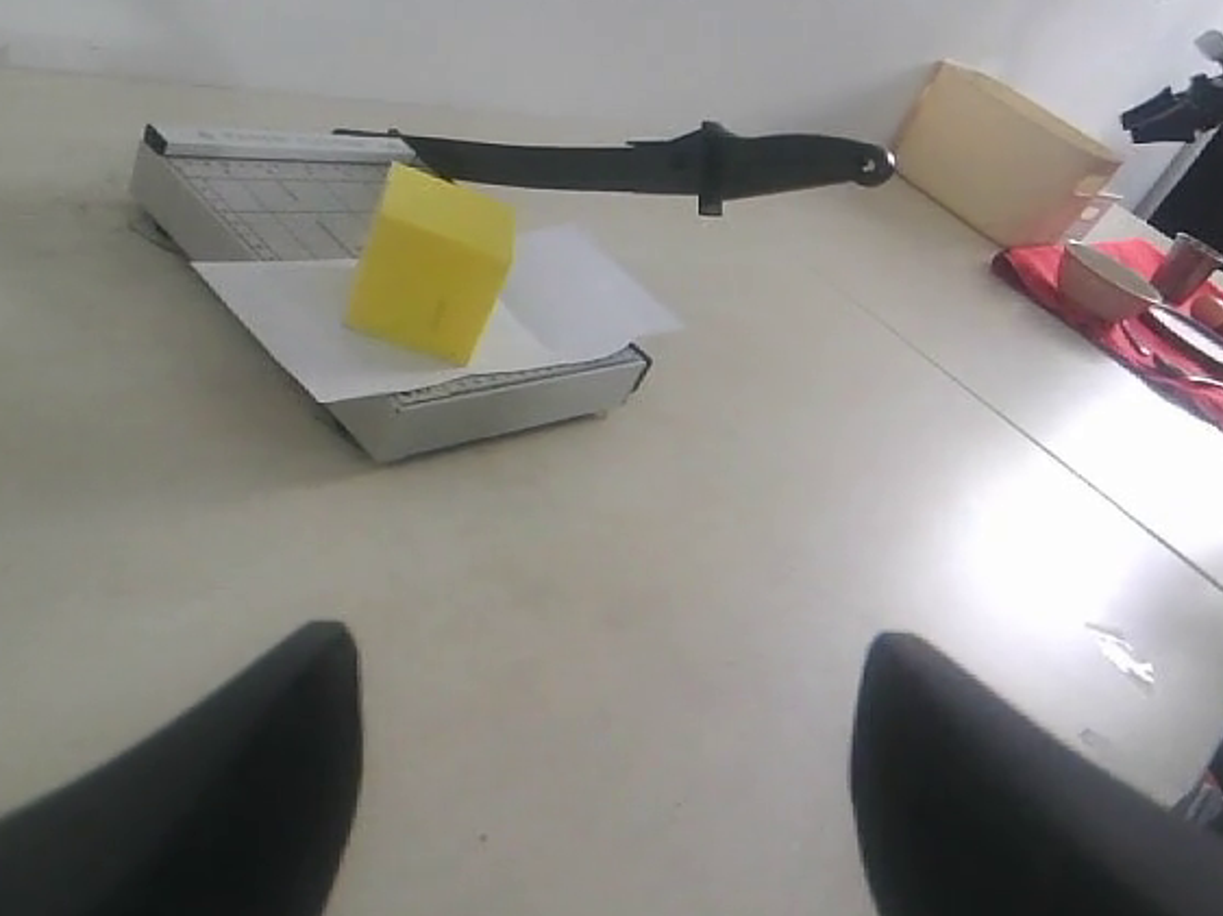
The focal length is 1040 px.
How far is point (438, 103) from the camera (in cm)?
84.1
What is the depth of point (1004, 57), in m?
1.448
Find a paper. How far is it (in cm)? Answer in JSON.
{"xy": [573, 305], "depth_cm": 58.0}
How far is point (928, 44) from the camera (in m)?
1.288
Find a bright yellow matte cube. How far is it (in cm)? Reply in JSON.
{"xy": [438, 255], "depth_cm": 46.1}
